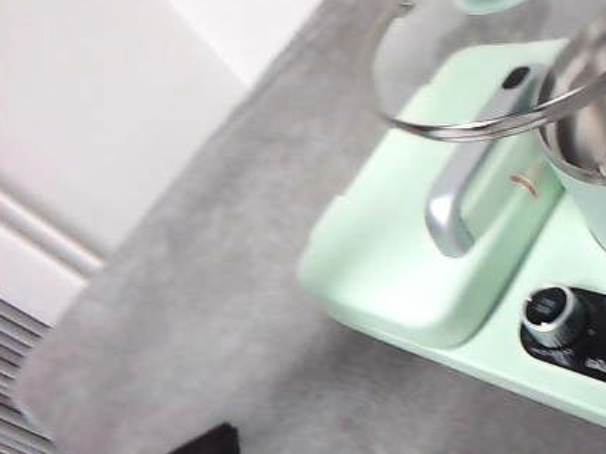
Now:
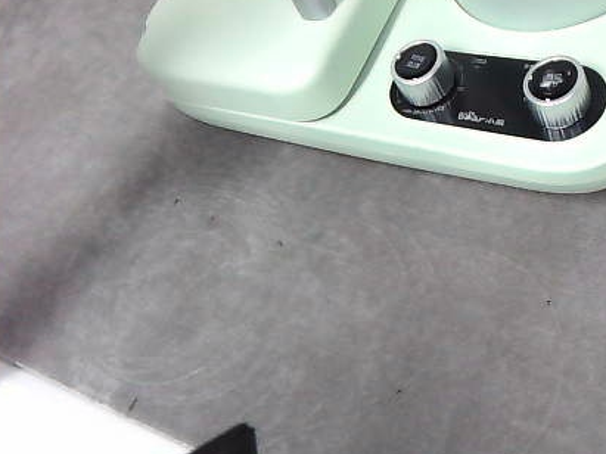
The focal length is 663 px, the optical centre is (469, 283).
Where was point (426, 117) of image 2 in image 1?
[555, 358]
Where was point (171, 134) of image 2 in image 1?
[324, 328]
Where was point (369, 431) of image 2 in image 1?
out of view
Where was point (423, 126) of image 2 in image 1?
[551, 370]
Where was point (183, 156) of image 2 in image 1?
[330, 351]
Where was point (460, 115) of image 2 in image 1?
[589, 362]
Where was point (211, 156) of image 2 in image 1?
[354, 355]
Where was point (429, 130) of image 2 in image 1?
[557, 376]
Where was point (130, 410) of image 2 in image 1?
out of view
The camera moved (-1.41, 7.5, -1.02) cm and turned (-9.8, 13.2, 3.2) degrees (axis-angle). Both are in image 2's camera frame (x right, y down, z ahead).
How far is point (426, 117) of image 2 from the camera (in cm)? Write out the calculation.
Same point in image 1: (555, 358)
Lens distortion: small
Without the rotation = (555, 358) rotated by (9.8, -13.2, -3.2) degrees = (402, 243)
Parallax in y = 243 - 117 = 126 px
Pixels from centre = 243 - 283 = -40 px
Depth = (focal length * move down - pixels from centre * move ahead) / parallax = (663 * 7.5 - (-40) * (-1.02)) / 126 = (4972.5 - 40.8) / 126 = 4931.7 / 126 = 39.1 cm
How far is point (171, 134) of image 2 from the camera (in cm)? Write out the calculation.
Same point in image 1: (324, 328)
Lens distortion: small
Without the rotation = (324, 328) rotated by (9.8, -13.2, -3.2) degrees = (151, 226)
Parallax in y = 226 - 134 = 92 px
Pixels from centre = 226 - 283 = -57 px
Depth = (focal length * move down - pixels from centre * move ahead) / parallax = (663 * 7.5 - (-57) * (-1.02)) / 92 = (4972.5 - 58.14) / 92 = 4914.36 / 92 = 53.4 cm
